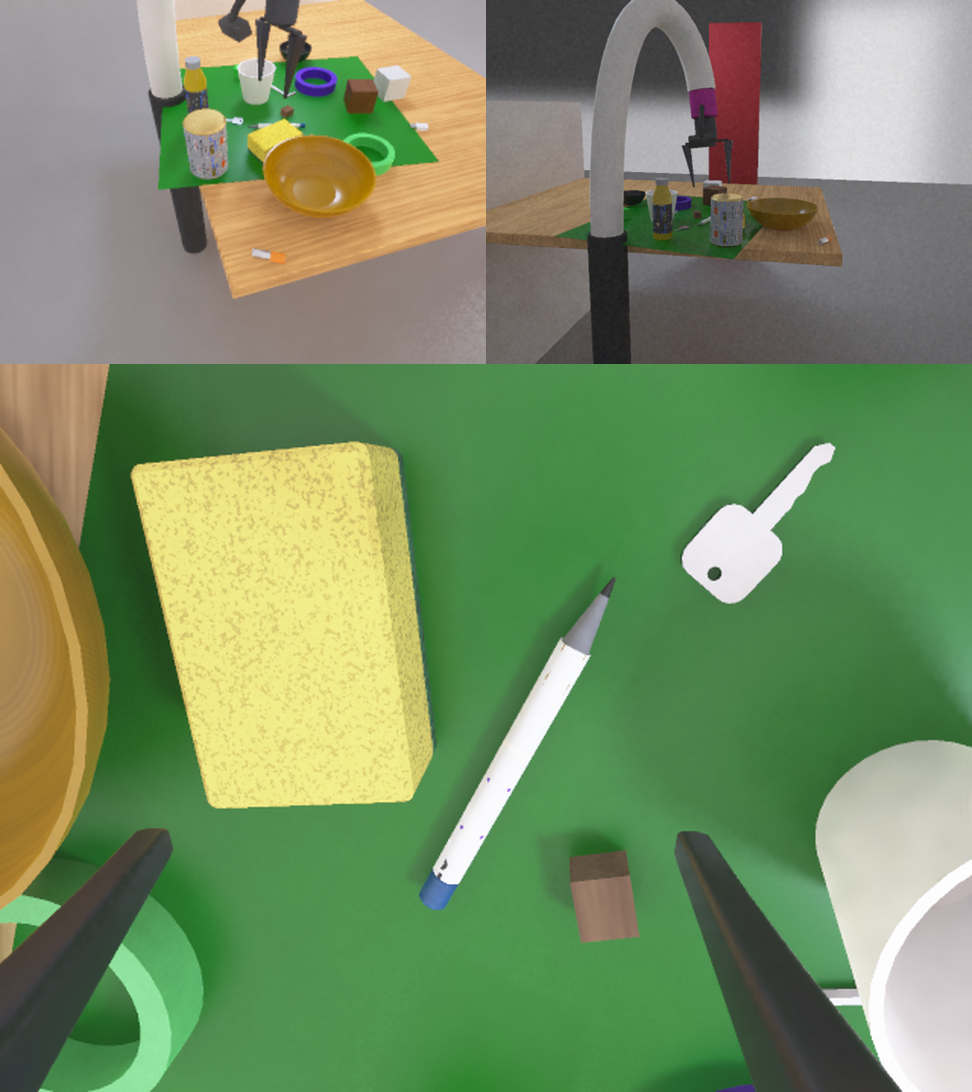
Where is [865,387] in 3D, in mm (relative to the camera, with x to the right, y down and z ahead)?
(99, -89, 186)

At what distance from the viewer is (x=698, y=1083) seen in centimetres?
26.6

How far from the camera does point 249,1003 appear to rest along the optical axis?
0.907 feet

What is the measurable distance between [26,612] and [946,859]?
0.870 feet

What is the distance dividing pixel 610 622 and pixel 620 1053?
163 millimetres

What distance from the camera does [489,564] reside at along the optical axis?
0.692 feet

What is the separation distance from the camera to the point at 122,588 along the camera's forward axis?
0.226 meters

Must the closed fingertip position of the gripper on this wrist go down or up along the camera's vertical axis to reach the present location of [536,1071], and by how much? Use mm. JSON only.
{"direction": "down", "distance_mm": 112}

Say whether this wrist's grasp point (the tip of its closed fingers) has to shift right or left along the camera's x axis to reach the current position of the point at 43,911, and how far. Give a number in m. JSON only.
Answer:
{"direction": "left", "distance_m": 0.140}

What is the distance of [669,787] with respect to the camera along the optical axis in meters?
0.228

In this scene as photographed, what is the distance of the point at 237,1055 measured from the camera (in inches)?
11.25

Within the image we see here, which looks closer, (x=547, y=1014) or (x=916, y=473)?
(x=916, y=473)

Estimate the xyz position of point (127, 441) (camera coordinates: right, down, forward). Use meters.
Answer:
(-0.107, -0.085, 0.210)

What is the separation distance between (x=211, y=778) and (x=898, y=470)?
0.676 ft

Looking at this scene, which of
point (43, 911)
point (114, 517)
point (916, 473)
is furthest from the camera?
point (43, 911)

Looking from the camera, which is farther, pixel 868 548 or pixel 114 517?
pixel 114 517

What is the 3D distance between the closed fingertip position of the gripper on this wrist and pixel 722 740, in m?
0.130

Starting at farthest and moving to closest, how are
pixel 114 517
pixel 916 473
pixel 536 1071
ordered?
pixel 536 1071, pixel 114 517, pixel 916 473

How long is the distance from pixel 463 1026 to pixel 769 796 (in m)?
0.142

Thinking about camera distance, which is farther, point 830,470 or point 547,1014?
point 547,1014

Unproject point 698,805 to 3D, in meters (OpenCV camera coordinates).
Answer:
(0.068, 0.025, 0.229)

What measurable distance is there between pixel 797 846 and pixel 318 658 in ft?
0.532

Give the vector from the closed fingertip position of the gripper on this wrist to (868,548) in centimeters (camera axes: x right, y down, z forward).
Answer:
(11.8, -7.0, 7.4)

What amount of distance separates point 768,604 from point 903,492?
0.145ft

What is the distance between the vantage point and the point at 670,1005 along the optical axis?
10.06 inches

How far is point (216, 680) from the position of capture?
0.189 meters

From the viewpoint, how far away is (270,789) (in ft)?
0.649
